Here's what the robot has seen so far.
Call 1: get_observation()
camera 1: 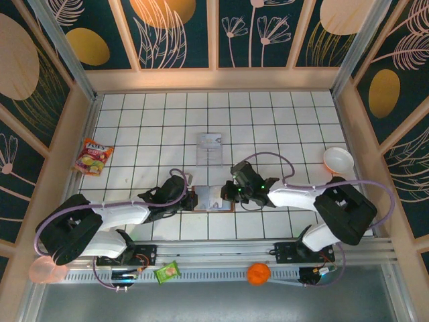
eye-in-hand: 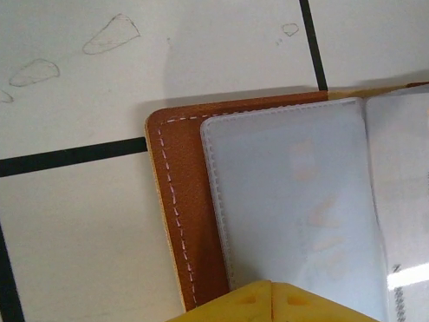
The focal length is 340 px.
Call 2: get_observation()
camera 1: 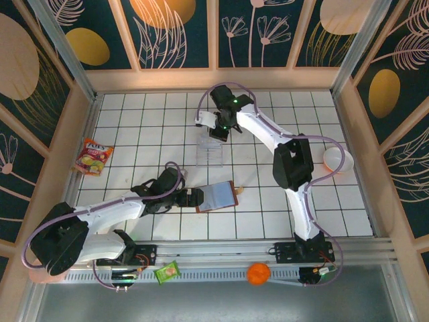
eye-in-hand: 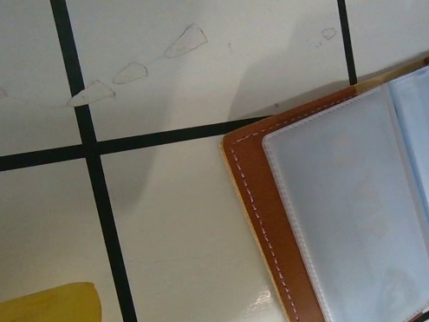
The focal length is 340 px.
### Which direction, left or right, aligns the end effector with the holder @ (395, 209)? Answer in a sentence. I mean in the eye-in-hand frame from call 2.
Measured against the claw, the holder @ (395, 209) lies right.

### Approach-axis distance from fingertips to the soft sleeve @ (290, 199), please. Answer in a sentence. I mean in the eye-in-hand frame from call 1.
Along where the gripper points, the separation between its tips and the soft sleeve @ (290, 199) is 18 millimetres.

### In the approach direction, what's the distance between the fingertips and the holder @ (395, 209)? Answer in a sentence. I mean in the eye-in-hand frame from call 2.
Depth-wise, along the approach, the holder @ (395, 209) lies in front of the fingers by 50 millimetres.

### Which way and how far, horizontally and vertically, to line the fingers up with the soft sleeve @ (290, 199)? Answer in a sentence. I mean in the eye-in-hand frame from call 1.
To line the gripper up with the soft sleeve @ (290, 199), it should move 7 millimetres right and 21 millimetres up.

